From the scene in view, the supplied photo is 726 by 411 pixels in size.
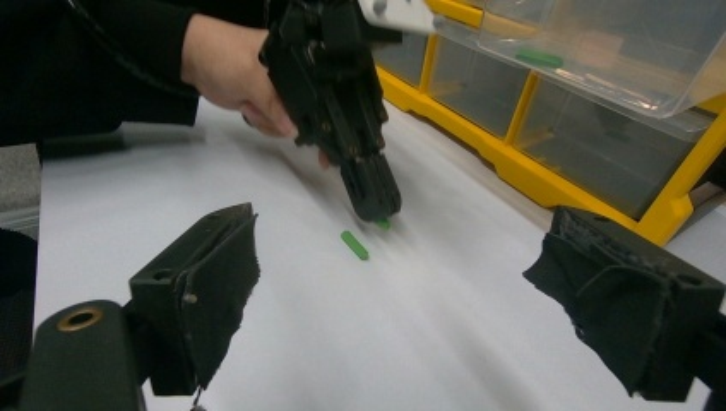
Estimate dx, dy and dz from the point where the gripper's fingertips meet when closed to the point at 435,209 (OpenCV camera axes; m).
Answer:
(0.049, -0.005, 0.178)

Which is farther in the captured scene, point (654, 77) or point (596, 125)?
point (596, 125)

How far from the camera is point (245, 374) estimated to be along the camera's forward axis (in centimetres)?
18.0

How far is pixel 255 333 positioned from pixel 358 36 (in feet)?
0.559

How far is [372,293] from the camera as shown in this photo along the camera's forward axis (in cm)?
22.3

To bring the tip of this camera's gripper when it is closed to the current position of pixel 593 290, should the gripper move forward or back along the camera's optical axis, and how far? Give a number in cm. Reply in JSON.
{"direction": "back", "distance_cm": 4.2}

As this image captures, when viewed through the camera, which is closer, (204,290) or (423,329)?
(204,290)

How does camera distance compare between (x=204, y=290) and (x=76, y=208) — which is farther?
(x=76, y=208)

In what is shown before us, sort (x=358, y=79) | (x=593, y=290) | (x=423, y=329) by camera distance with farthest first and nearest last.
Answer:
1. (x=358, y=79)
2. (x=423, y=329)
3. (x=593, y=290)

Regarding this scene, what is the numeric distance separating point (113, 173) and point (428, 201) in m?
0.252

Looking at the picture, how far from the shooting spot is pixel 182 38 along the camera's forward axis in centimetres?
27.4

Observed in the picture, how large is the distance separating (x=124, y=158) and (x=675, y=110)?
37.0 centimetres

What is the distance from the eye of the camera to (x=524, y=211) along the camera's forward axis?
297 mm

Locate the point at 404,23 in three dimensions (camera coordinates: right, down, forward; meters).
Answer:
(0.024, -0.102, 0.206)

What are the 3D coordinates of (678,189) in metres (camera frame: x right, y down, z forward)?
(0.191, -0.010, 0.221)

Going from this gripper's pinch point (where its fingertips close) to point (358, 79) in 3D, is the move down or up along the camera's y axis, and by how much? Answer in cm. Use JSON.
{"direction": "up", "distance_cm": 9.1}

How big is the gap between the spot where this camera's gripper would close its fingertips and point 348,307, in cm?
11.5

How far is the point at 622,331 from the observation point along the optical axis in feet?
0.215

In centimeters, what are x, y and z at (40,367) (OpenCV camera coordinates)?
(-4.7, 2.4, 5.4)

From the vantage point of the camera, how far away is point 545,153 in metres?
0.300

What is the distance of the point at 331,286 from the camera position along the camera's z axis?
8.87 inches

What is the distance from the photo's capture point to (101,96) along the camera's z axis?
0.932ft

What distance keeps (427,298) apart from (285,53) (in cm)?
16.9

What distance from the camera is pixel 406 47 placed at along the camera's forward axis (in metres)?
0.409

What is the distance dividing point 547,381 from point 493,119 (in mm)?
225

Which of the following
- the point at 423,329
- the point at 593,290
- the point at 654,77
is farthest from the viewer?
the point at 423,329

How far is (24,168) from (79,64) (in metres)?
1.482
